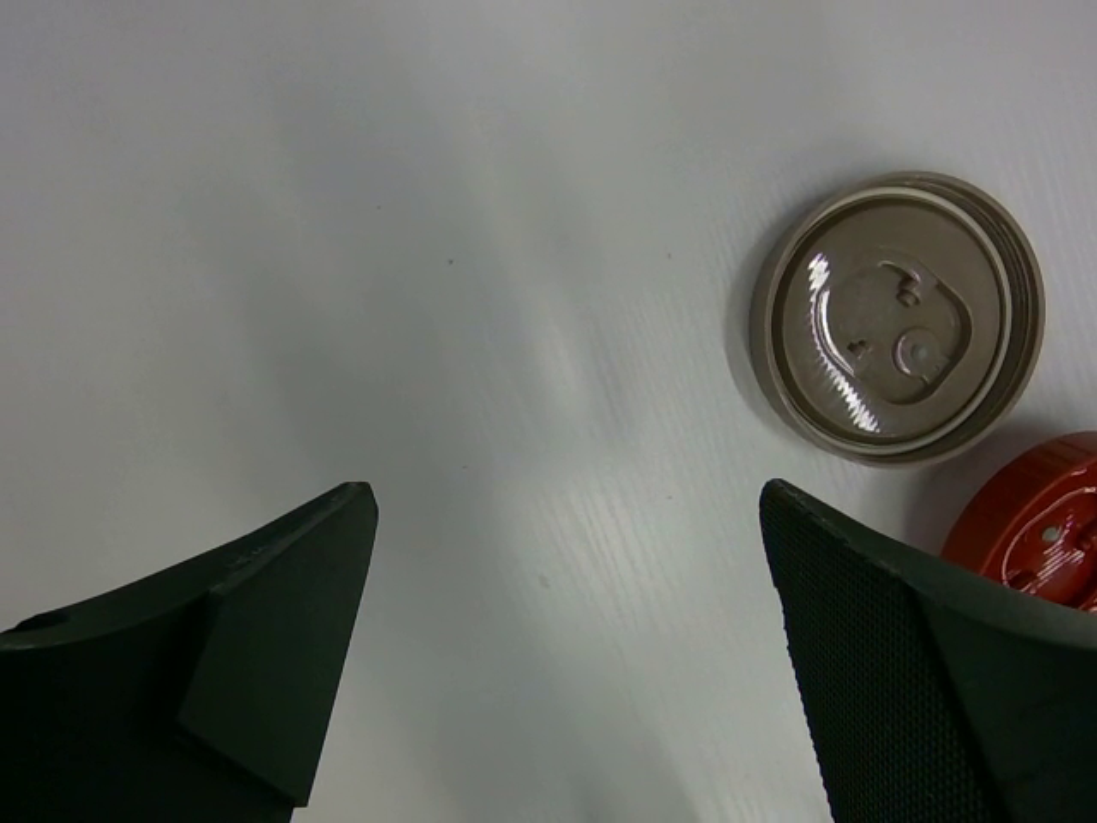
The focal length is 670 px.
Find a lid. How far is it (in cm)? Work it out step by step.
Pixel: (897, 318)
Edge pixels: (795, 424), (1006, 213)
Apparent size = sqrt((1006 - 795)^2 + (424 - 213)^2) = 298 px
Physical size: about 11.6 cm
Distance = focal length * physical size / apparent size = 670 * 11.6 / 298 = 26.1 cm
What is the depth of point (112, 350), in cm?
25.0
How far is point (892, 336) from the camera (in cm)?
27.2
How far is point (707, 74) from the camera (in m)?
0.26
